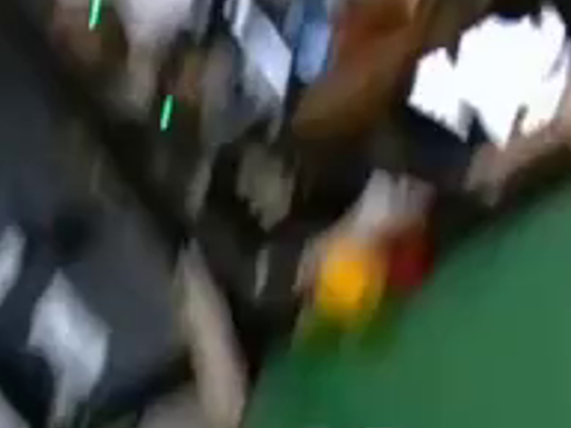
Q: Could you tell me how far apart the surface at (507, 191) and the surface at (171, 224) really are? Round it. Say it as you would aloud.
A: Twenty-six centimetres.
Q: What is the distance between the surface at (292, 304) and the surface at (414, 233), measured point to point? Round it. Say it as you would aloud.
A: Eleven centimetres.
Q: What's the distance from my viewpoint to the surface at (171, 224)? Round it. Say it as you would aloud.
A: Seventy-seven centimetres.
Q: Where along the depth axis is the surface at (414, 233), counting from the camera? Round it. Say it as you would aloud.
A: Seventy-one centimetres.
